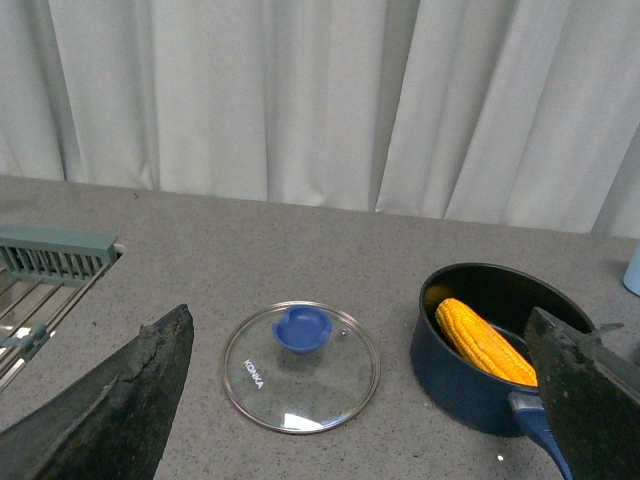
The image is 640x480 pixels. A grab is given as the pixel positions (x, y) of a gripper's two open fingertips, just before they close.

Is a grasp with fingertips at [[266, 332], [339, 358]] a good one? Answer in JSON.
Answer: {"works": true}

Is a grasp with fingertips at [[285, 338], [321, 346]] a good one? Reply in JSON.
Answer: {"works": false, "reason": "too_narrow"}

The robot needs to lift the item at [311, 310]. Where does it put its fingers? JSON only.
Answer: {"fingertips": [[263, 345], [339, 348]]}

